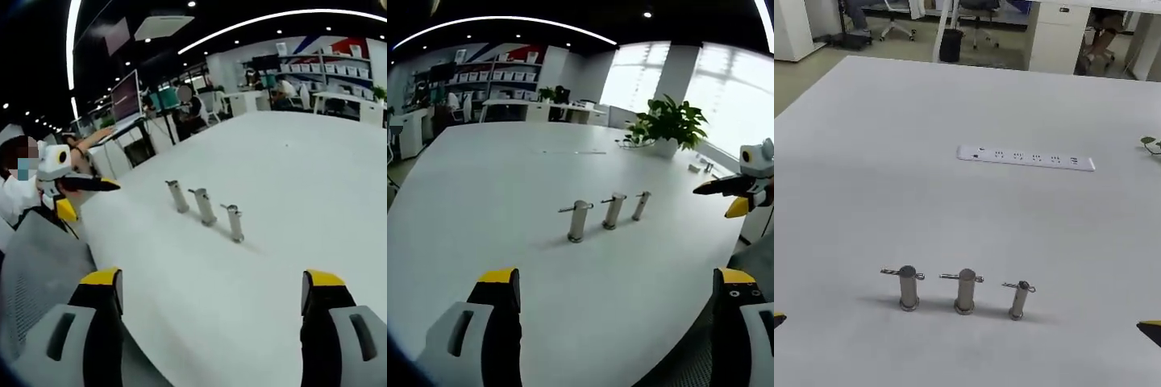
Please tell me the depth of the pins seen at column 608, row 213 as seen from the camera.
[A] 1.76 m
[B] 0.96 m
[C] 0.29 m
[D] 0.52 m
[C] 0.29 m

Is it the spot at column 676, row 332 or the spot at column 657, row 127 that's closer to the camera?
[A] the spot at column 657, row 127
[B] the spot at column 676, row 332
[B] the spot at column 676, row 332

Does the spot at column 577, row 121 fall at a range of less than 2 m from the camera?
[A] Yes
[B] No
[B] No

Is the spot at column 684, row 99 less than 1 m from the camera?
[A] No
[B] Yes
[A] No

